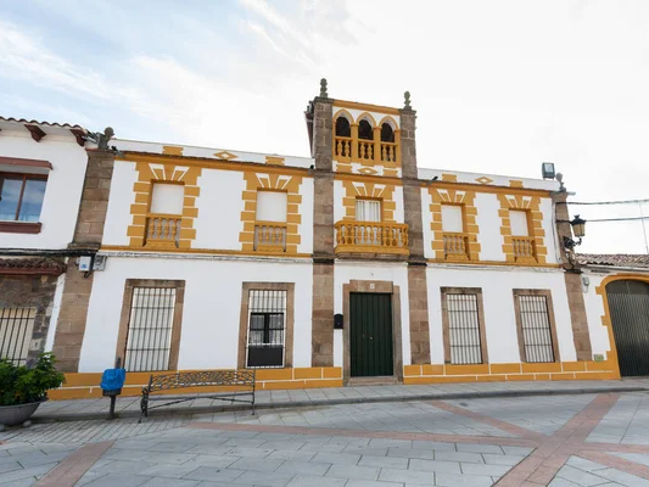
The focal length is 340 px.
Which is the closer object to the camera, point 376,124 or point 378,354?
point 378,354

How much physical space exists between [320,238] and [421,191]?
13.3 feet

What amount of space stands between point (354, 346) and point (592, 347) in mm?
8390

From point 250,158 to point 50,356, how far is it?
7.21 m

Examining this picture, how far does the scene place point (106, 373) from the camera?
7.14m

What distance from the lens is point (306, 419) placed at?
6851mm

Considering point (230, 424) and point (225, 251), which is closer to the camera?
point (230, 424)

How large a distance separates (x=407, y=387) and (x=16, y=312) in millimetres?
10750

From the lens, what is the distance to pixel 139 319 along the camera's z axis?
971cm

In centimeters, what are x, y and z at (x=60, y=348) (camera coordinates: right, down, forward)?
(-682, 272, 910)

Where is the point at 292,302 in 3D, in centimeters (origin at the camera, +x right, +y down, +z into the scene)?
(-94, 177, 1027)

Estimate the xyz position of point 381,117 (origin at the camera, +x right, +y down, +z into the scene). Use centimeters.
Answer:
(214, -468, 1246)

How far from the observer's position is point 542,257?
1192 centimetres

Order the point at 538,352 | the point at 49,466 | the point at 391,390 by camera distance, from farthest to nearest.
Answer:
the point at 538,352, the point at 391,390, the point at 49,466

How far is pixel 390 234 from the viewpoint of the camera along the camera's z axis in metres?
11.0

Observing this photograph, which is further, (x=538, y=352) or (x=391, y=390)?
(x=538, y=352)

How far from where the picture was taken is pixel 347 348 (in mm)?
10191

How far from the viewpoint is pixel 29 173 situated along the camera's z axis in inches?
408

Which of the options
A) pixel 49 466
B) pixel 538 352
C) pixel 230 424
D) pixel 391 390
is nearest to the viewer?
pixel 49 466

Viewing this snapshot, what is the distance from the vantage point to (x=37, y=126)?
32.7 feet

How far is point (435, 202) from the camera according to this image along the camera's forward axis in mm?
11843

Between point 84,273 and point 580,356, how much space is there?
1563cm

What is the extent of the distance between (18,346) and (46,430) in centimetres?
393
